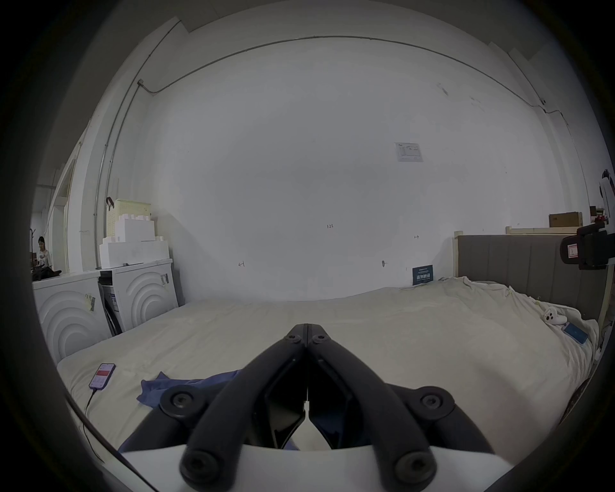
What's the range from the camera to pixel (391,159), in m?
About 1.122 meters
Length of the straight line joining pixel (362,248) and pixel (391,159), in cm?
About 68.8 centimeters
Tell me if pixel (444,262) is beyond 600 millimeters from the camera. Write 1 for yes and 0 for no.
1
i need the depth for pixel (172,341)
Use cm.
About 55.9 centimeters
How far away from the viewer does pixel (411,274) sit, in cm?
About 114.0 centimeters
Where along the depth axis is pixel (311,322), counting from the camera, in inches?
About 30.7 inches
